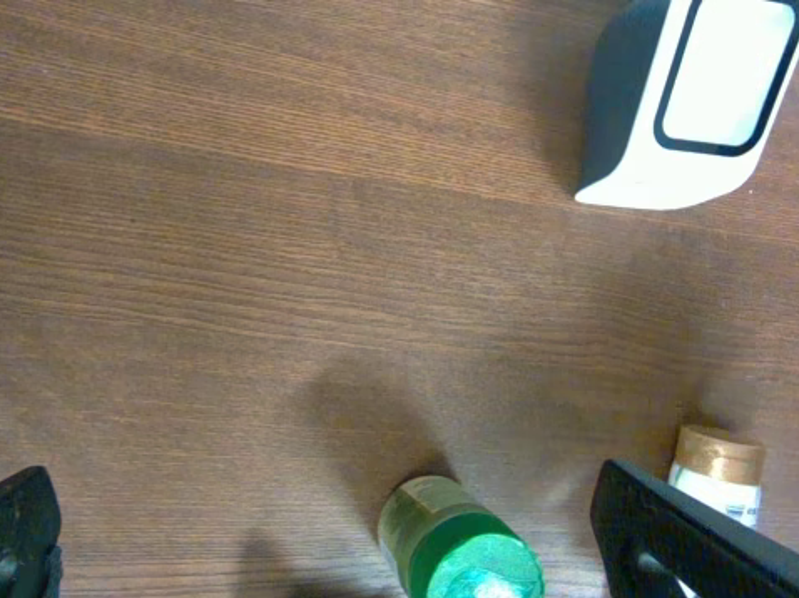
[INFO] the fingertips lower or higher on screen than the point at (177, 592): higher
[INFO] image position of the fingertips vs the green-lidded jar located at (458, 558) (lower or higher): higher
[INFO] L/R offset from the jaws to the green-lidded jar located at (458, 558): 6.5 cm to the right
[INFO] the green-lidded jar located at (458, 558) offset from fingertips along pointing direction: 11.6 cm
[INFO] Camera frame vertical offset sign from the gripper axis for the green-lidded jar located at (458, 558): down
